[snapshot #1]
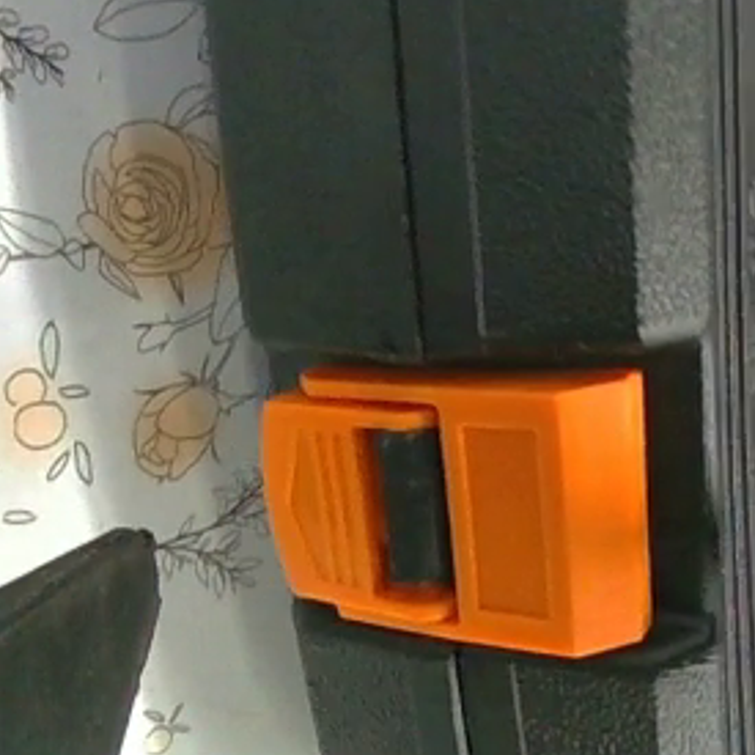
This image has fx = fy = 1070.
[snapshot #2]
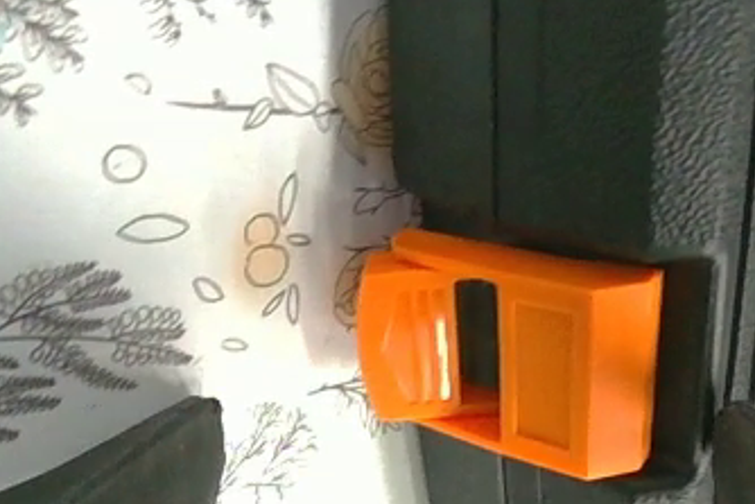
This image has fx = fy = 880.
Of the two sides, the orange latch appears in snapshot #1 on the right.
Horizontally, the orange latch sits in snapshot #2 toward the right.
